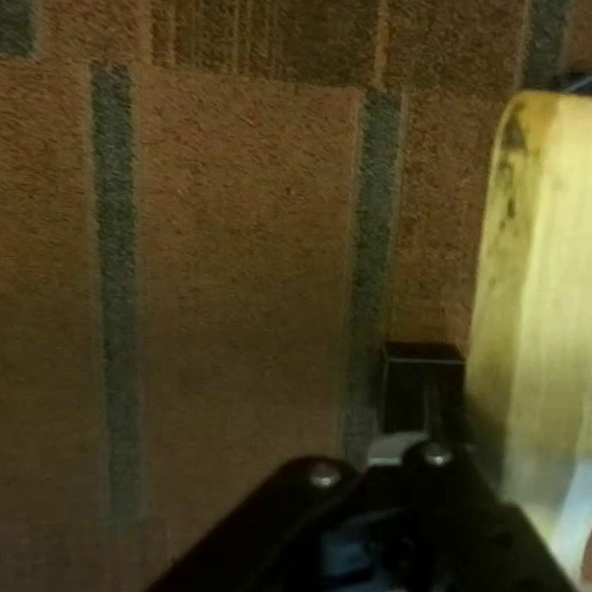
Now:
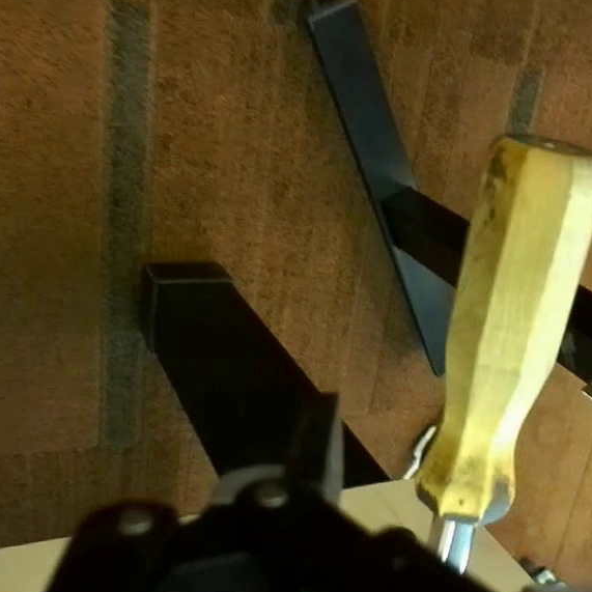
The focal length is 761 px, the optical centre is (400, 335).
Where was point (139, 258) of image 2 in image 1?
[378, 337]
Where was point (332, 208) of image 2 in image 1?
hidden
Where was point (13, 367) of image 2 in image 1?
[260, 436]
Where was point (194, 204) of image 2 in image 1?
[434, 286]
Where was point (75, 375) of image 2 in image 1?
[313, 449]
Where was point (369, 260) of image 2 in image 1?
out of view
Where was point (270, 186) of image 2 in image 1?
hidden
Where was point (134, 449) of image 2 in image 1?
hidden
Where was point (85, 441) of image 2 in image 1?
hidden
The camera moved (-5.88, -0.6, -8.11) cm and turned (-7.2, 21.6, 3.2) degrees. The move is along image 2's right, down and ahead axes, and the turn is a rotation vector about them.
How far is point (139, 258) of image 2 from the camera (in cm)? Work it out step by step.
Match in image 1: (378, 337)
Lens distortion: small
Corrected for the turn = (378, 337) rotated by (7.2, -21.6, -3.2) degrees = (69, 246)
Parallax in x = 69 - 139 = -70 px
Pixels from centre = 69 - 400 = -331 px
Depth = (focal length × move right - pixels from centre × move ahead) / parallax = (761 × (-5.88) - (-331) × (-8.11)) / (-70) = (-4474.68 - 2684.41) / (-70) = -7159.09 / (-70) = 102.3 cm
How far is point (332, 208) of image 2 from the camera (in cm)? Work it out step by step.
Match in image 1: hidden, so can't triangulate
Depth ≈ 113.8 cm
